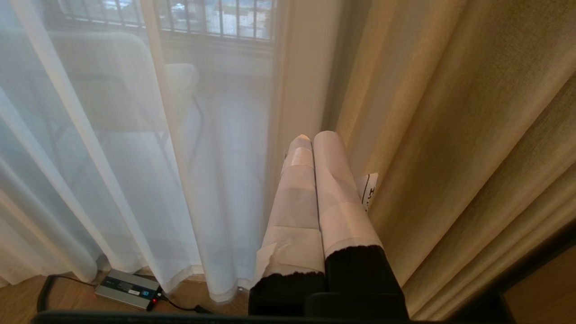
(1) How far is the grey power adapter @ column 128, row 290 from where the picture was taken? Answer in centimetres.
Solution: 103.3 centimetres from the camera.
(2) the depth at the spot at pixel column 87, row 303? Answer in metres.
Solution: Around 1.008 metres.
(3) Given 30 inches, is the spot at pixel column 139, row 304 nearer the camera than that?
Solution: No
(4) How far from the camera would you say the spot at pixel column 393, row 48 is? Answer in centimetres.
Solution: That's 37.3 centimetres.
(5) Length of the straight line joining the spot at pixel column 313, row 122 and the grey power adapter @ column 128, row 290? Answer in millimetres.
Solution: 974 millimetres or so.
